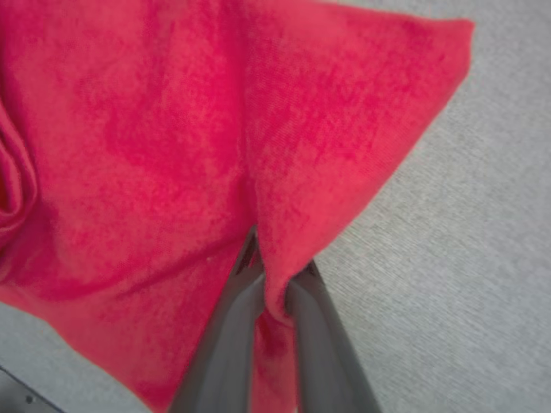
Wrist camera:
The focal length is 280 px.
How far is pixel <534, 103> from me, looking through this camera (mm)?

163

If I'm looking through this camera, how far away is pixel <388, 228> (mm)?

146

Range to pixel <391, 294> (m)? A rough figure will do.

0.14

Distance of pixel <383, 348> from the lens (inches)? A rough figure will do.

6

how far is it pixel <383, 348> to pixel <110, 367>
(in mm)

134

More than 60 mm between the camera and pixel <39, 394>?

Yes

